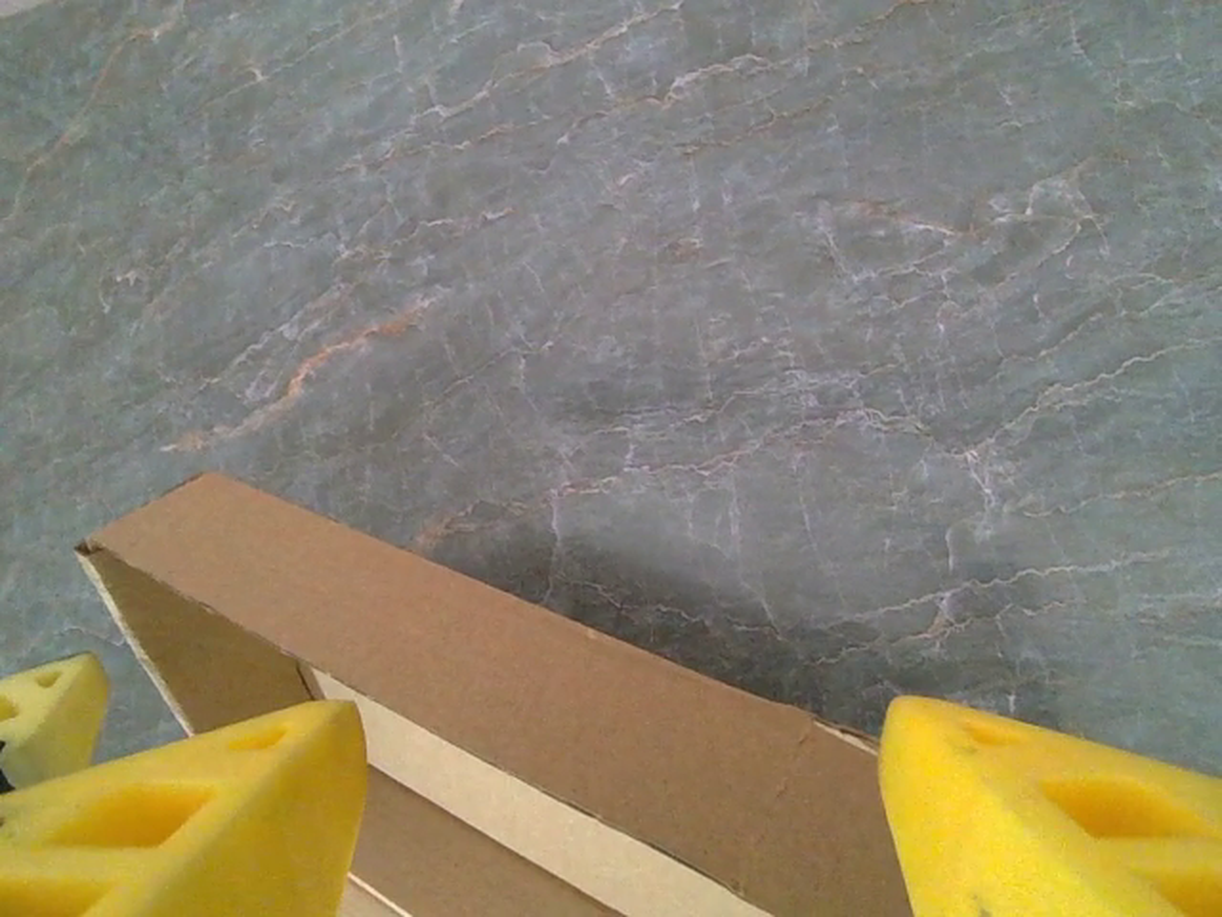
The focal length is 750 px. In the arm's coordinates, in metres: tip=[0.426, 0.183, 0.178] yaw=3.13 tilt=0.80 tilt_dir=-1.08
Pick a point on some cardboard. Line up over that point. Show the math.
Cardboard: at (562, 772)
Going straight down, the gripper lands at: (844, 668)
Gap right in the picture ≈ -0.037 m
Gap up in the picture ≈ -0.016 m
Picture right, in the arm's axes = (cos(yaw), sin(yaw)) = (cos(3.13), sin(3.13)) = (-1.000, 0.012)
Picture up, in the arm's axes = (-sin(yaw), cos(yaw)) = (-0.012, -1.000)
Move = gap right × picture right + gap up × picture up = -0.037 × (-1.000, 0.012) + (-0.016) × (-0.012, -1.000) = (0.037, 0.016) m
Target = tip + move = (0.426, 0.183) + (0.037, 0.016) = (0.463, 0.199) m
Distance to move = √(0.037² + 0.016²) = 0.040 m
Already lined up (within 0.02 m)? 0.040 ≥ 0.02, so no
